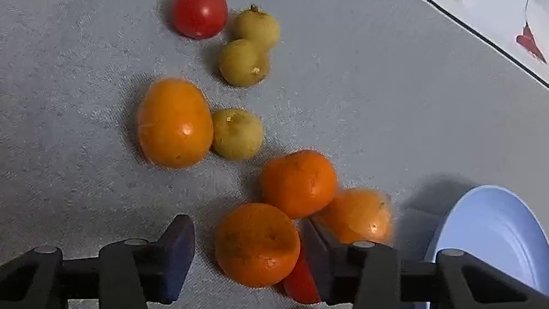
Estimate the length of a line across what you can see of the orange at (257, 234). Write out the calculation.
Physical span ~ 3.8 cm
Endpoints: (257, 203), (257, 287)
Apparent span = 287 - 203 = 84 px
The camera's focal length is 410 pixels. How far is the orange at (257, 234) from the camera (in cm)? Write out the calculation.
Depth = focal length * physical span / apparent span = 410 * 3.8 / 84 = 18.5 cm
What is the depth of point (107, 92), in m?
0.196
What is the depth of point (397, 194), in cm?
25.8
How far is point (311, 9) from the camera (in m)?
0.289
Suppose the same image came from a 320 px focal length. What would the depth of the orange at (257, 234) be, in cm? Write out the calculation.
Depth = focal length * physical span / apparent span = 320 * 3.8 / 84 = 14.5 cm
